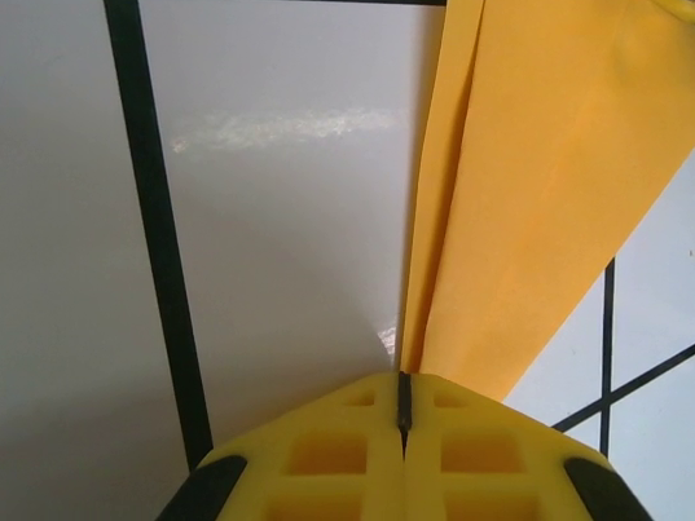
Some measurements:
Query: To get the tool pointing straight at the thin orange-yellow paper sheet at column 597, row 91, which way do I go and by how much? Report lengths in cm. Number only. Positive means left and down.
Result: (-4.3, -4.6)
